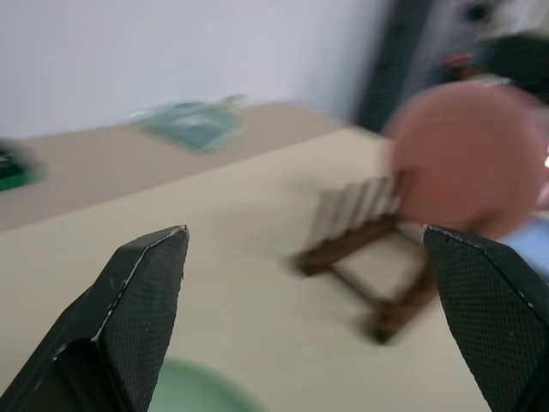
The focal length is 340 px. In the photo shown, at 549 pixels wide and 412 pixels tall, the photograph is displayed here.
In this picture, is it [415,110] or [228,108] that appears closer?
[415,110]

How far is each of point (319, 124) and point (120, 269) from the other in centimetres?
77.9

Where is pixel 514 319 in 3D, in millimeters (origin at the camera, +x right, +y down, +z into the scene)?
(46, 21, 65)

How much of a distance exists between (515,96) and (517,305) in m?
0.349

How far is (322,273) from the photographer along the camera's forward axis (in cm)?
35.8

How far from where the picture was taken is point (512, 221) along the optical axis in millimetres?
349

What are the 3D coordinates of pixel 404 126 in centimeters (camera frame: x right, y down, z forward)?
(15.7, -10.1, 41.0)

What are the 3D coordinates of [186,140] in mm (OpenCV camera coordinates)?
(-146, -115, 559)

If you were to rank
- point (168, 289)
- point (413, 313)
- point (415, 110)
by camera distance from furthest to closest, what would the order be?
point (415, 110), point (413, 313), point (168, 289)

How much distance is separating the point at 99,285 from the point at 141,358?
0.057ft

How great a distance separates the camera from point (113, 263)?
0.071 metres

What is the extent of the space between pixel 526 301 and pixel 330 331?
0.247 metres

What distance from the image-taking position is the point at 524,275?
6.8 centimetres

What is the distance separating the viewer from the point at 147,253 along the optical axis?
0.075 metres

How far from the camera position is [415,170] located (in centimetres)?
41.0

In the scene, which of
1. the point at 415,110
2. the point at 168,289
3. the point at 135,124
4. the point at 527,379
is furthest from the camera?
the point at 135,124

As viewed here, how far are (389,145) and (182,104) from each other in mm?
401

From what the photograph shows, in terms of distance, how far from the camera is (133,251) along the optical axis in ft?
0.242

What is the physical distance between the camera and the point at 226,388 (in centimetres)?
22.0

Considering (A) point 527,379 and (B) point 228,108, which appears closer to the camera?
(A) point 527,379

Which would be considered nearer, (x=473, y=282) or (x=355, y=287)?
(x=473, y=282)

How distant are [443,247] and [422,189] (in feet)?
1.135

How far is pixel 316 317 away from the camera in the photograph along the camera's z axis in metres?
0.305
